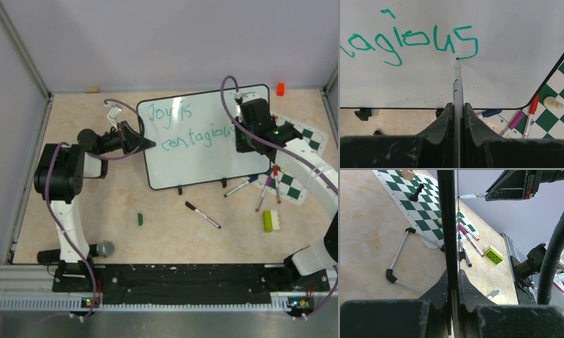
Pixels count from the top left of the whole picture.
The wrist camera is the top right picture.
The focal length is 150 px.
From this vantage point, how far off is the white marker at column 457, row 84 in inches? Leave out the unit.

6.0

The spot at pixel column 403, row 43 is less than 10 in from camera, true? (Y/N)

Y

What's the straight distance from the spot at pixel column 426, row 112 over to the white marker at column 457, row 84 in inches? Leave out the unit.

7.3

